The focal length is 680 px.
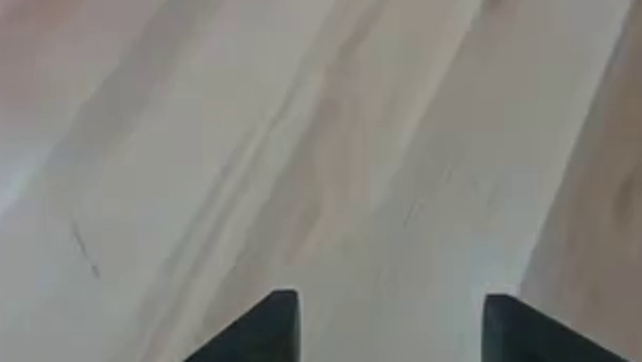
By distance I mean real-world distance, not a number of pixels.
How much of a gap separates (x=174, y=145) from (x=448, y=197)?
0.080m

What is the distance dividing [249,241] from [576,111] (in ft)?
0.341

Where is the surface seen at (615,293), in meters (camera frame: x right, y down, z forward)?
(0.078, 0.030, 0.175)

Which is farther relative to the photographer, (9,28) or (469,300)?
(9,28)

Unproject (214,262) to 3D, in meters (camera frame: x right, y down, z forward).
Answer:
(-0.028, 0.022, 0.181)

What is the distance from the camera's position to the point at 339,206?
0.188m

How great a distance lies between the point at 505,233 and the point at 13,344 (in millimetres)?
132

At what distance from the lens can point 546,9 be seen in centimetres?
21.8

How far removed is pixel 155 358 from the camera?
6.68 inches

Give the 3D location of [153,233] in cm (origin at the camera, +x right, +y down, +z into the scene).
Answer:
(-4.5, 1.4, 18.5)

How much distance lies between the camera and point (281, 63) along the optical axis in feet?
0.688

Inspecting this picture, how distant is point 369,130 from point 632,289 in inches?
3.33

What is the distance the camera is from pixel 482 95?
204 mm

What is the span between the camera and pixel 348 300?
17.6 cm

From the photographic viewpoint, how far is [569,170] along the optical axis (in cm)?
19.3

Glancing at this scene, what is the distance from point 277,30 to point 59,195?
0.269 ft

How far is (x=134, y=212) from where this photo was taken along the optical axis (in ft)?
0.614

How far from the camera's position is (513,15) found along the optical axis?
0.217 metres

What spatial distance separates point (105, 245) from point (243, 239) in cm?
3.7
